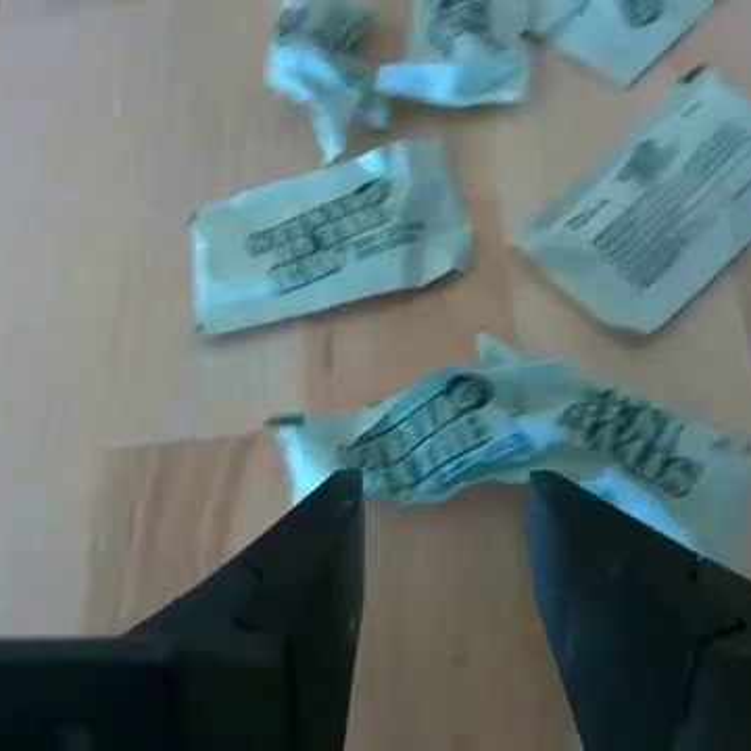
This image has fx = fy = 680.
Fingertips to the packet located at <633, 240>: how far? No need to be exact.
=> About 0.07m
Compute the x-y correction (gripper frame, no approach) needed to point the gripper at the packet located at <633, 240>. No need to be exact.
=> 0.04m right, 0.04m up
